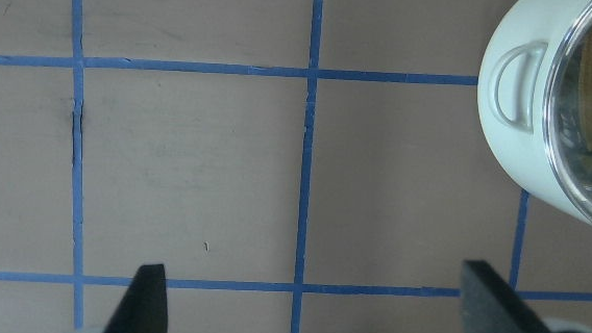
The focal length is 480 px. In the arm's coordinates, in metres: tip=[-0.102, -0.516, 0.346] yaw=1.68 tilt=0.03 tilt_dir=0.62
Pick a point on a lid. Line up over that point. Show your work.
Lid: at (573, 99)
Spot straight below the gripper: (278, 110)
Gap right in the picture ≈ 0.297 m
Gap up in the picture ≈ 0.012 m
Picture right, in the arm's axes = (cos(yaw), sin(yaw)) = (cos(1.68), sin(1.68)) = (-0.109, 0.994)
Picture up, in the arm's axes = (-sin(yaw), cos(yaw)) = (-0.994, -0.109)
Move = gap right × picture right + gap up × picture up = 0.297 × (-0.109, 0.994) + 0.012 × (-0.994, -0.109) = (-0.044, 0.294) m
New position = tip + move = (-0.102, -0.516) + (-0.044, 0.294) = (-0.146, -0.222) m
Distance to move = √((-0.044)² + 0.294²) = 0.297 m
Lined up already (within 0.02 m)? 0.297 ≥ 0.02, so no
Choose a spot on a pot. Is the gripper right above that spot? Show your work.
Pot: at (541, 72)
Spot straight below the gripper: (278, 110)
Gap right in the picture ≈ 0.206 m
Gap up in the picture ≈ 0.048 m
Picture right, in the arm's axes = (cos(yaw), sin(yaw)) = (cos(1.68), sin(1.68)) = (-0.109, 0.994)
Picture up, in the arm's axes = (-sin(yaw), cos(yaw)) = (-0.994, -0.109)
Move = gap right × picture right + gap up × picture up = 0.206 × (-0.109, 0.994) + 0.048 × (-0.994, -0.109) = (-0.070, 0.200) m
New position = tip + move = (-0.102, -0.516) + (-0.070, 0.200) = (-0.172, -0.316) m
Distance to move = √((-0.070)² + 0.200²) = 0.212 m
Lined up (within 0.02 m)? 0.212 ≥ 0.02, so no
